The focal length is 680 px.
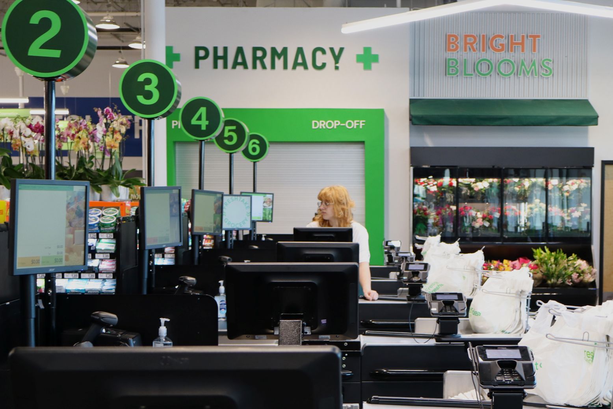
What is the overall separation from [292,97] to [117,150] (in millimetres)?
5799

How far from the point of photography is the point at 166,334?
7.93ft

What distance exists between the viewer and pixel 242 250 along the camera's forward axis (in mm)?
4938

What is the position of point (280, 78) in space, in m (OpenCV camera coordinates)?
(-0.41, -2.00, 10.80)

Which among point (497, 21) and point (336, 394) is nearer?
point (336, 394)

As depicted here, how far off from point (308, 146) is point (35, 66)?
8452mm

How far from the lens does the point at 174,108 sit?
4203 mm

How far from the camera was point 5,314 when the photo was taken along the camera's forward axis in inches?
95.5

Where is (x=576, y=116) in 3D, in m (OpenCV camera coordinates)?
(4.10, -1.33, 10.31)

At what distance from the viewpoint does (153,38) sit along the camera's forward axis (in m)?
8.25

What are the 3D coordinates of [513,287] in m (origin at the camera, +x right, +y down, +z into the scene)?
(1.12, 0.45, 3.67)

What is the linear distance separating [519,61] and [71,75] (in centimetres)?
959

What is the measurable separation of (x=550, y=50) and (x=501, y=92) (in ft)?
3.44

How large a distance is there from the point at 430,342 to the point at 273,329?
1293mm

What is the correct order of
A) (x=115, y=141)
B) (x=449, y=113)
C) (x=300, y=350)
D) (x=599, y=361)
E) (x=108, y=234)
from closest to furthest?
(x=300, y=350) → (x=599, y=361) → (x=108, y=234) → (x=115, y=141) → (x=449, y=113)

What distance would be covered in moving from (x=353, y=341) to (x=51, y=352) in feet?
7.47

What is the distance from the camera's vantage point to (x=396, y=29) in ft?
35.4

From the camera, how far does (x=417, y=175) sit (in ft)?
33.6

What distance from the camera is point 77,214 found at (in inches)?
92.7

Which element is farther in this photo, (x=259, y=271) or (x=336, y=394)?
(x=259, y=271)

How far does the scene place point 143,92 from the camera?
4.05 meters

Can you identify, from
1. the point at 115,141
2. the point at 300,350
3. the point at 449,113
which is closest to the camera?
the point at 300,350

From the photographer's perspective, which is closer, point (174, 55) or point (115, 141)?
point (115, 141)
